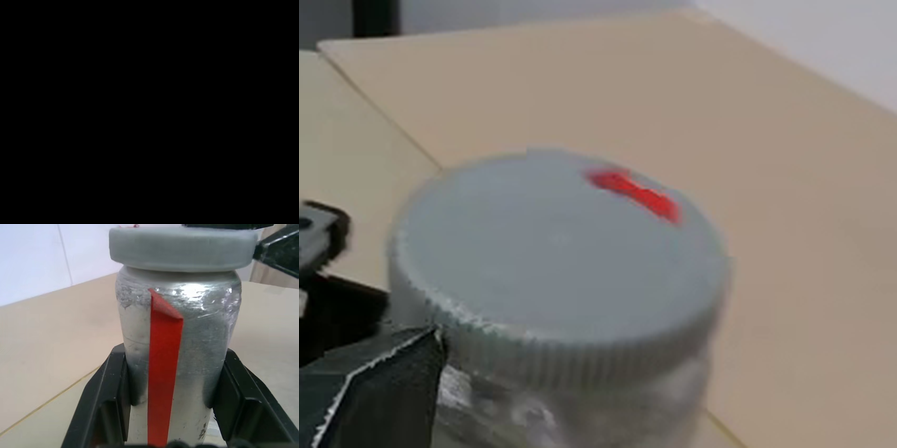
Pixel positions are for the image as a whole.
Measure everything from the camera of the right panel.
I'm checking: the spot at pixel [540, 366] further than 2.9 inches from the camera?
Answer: Yes.
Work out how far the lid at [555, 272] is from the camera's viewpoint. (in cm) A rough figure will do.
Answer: 12 centimetres.
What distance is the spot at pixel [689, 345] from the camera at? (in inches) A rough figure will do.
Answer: 5 inches.
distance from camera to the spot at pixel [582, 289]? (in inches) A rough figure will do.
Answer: 5 inches.
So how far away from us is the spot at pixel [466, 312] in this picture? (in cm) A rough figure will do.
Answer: 11 centimetres.
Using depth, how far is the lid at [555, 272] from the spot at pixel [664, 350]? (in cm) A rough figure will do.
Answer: 2 centimetres.
